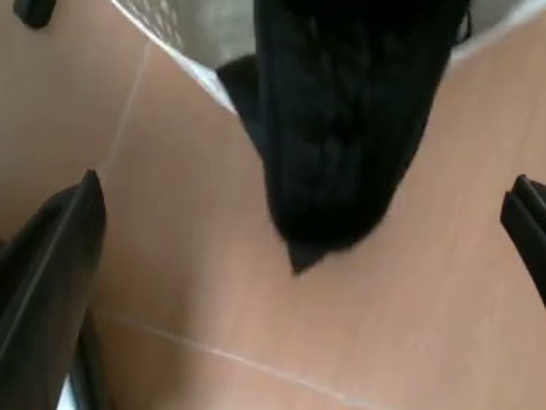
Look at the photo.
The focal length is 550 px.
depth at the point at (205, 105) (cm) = 72
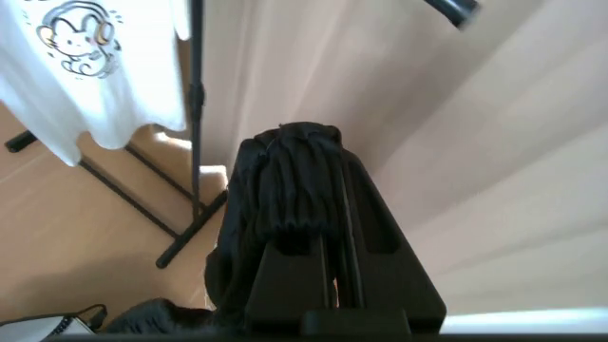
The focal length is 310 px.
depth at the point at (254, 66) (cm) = 73
